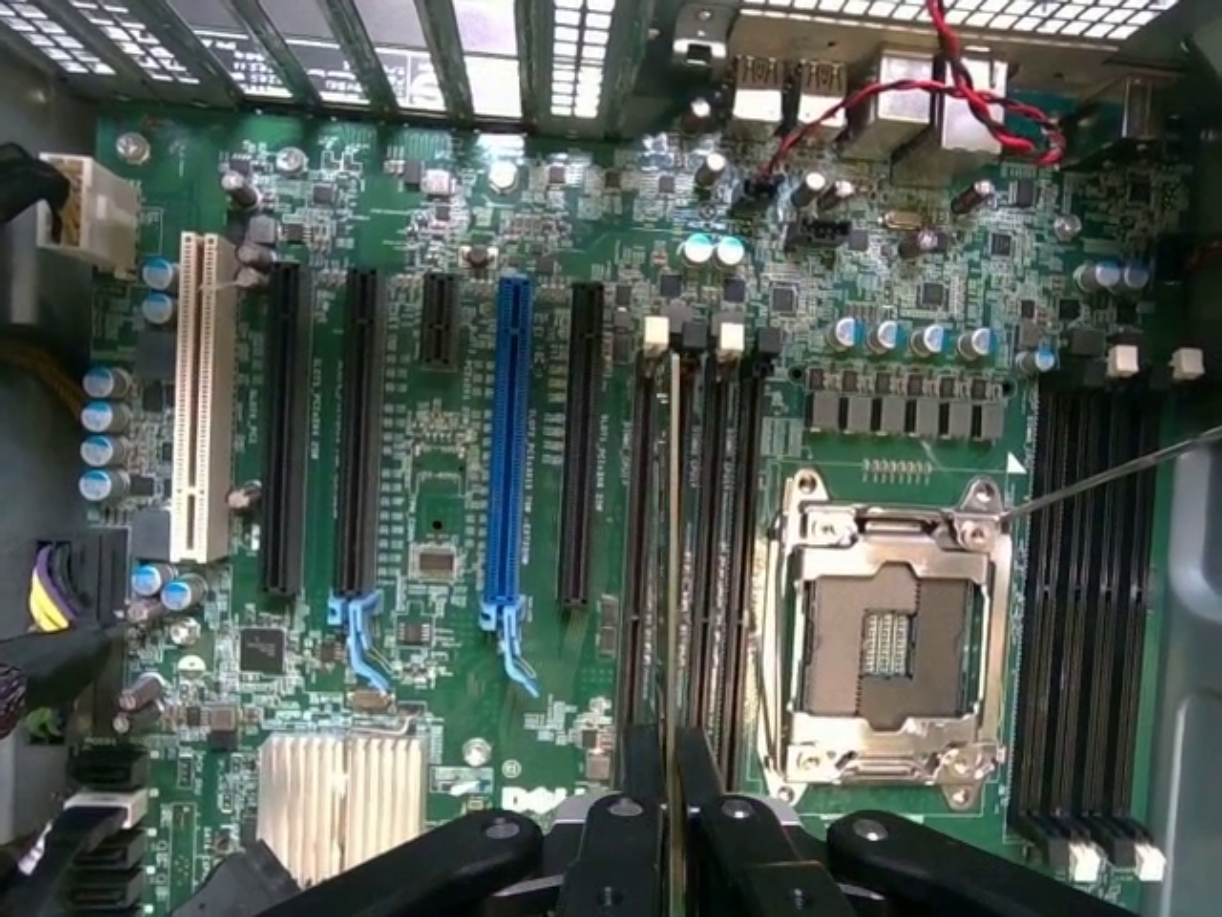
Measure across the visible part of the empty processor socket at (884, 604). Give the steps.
Real size ≈ 8.3 cm
Endpoints: (875, 781), (890, 508)
Size in pixels = √((890 - 875)² + (781 - 508)²) = 273 px
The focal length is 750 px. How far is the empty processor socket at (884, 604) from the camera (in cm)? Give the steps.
Depth = focal length · real size / size in pixels = 750 · 8.3 / 273 = 22.8 cm
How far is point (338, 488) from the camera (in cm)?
20.7
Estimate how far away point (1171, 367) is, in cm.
21.2
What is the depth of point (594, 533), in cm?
22.2
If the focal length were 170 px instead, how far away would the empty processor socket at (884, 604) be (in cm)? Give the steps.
Depth = focal length · real size / size in pixels = 170 · 8.3 / 273 = 5.2 cm
